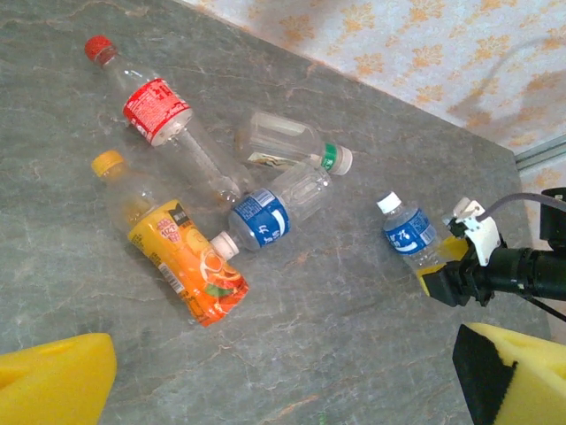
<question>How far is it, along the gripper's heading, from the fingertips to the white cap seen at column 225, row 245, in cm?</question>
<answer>26.6 centimeters</answer>
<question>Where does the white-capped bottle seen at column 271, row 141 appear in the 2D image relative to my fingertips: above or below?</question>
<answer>Above</answer>
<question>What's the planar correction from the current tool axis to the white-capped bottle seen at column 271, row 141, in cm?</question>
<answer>1.5 centimeters to the left, 3.6 centimeters down</answer>
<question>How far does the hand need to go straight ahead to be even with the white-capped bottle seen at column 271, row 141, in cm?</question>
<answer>35.8 centimeters</answer>
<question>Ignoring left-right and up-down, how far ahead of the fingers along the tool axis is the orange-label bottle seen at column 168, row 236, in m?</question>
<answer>0.223 meters</answer>
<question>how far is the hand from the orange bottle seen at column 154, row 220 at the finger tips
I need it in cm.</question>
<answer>27.0 centimeters</answer>
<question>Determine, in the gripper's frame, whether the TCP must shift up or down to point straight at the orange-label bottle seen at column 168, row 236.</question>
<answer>Down</answer>
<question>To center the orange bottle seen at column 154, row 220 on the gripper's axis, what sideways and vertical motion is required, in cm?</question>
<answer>12.4 centimeters to the left, 8.0 centimeters down</answer>
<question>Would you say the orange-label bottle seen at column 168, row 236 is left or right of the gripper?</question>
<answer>Left</answer>
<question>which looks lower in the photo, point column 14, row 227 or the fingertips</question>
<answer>The fingertips</answer>
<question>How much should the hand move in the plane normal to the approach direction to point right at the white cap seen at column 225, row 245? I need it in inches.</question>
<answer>2.6 inches to the left, 5.2 inches down</answer>
